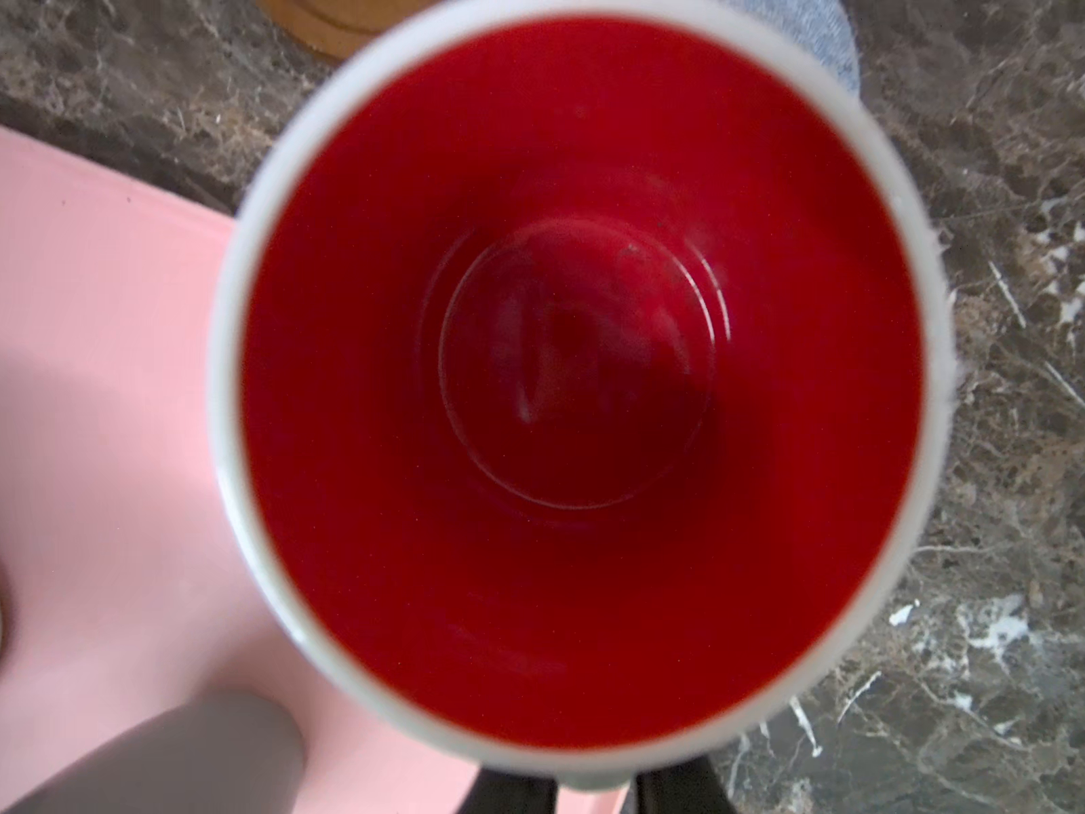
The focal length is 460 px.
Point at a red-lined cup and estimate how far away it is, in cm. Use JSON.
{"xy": [581, 354], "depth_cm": 12.6}
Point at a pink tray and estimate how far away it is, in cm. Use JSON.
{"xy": [84, 507], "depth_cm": 17.6}
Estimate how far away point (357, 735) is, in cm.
18.8
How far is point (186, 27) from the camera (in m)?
0.168
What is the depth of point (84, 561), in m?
0.178
